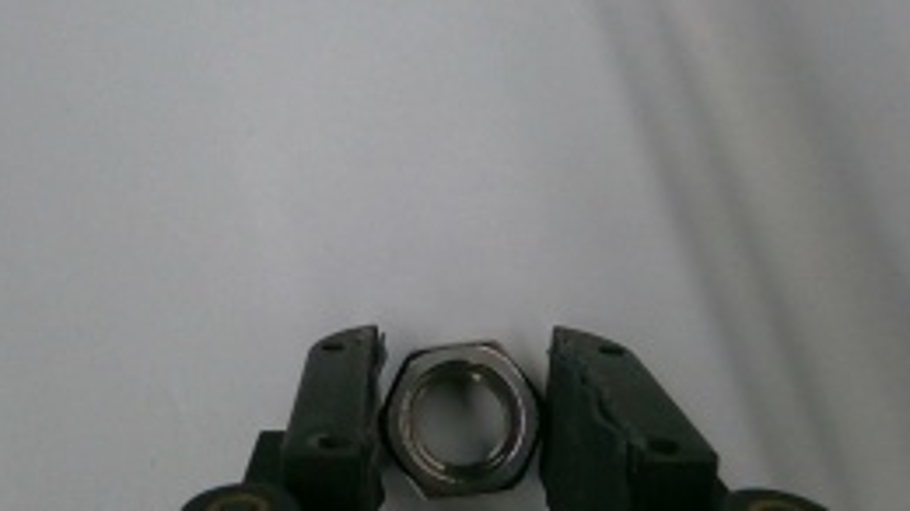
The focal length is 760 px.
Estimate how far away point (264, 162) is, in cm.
12.2
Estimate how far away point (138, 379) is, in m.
0.12
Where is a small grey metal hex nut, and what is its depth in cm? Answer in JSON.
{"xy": [477, 362], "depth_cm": 9.0}
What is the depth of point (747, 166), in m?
0.12
